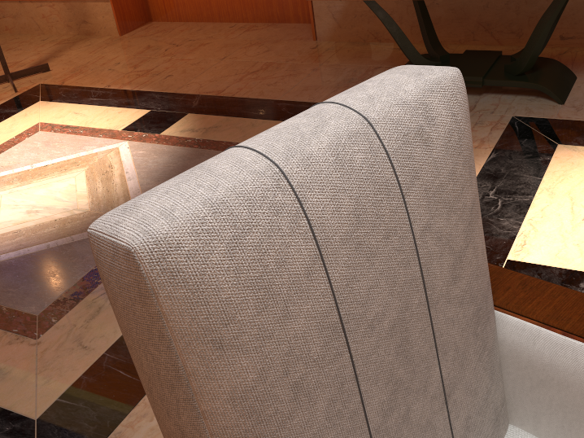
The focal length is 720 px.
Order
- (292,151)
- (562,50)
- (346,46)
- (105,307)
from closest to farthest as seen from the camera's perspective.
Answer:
(292,151) → (105,307) → (562,50) → (346,46)

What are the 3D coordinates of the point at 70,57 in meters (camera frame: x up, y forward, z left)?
(1.06, 4.74, 1.45)

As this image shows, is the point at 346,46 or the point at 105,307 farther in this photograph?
the point at 346,46

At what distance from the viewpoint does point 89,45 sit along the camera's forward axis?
4.93m

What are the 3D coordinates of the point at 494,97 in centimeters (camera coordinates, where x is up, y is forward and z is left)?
(55, 323, -91)

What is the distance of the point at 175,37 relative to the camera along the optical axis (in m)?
4.81

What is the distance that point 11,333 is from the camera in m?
2.22

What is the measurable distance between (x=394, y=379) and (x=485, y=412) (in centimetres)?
26

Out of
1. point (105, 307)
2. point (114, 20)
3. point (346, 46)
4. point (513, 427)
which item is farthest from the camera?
point (114, 20)

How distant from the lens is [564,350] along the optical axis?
1044 millimetres

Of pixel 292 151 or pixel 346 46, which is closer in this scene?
pixel 292 151

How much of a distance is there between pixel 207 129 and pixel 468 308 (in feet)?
8.24

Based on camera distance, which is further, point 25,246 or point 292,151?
point 25,246

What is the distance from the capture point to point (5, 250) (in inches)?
105

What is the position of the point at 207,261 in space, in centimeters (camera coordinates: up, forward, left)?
(-4, 73, 9)

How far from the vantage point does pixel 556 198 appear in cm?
244

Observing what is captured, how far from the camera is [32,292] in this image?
94.6 inches

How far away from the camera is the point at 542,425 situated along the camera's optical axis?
1145 millimetres

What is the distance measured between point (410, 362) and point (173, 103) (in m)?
3.00

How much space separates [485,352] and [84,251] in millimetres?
1822

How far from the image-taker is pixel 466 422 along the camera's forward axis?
106cm

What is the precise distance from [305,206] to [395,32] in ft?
8.53

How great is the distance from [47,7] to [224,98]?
88.6 inches
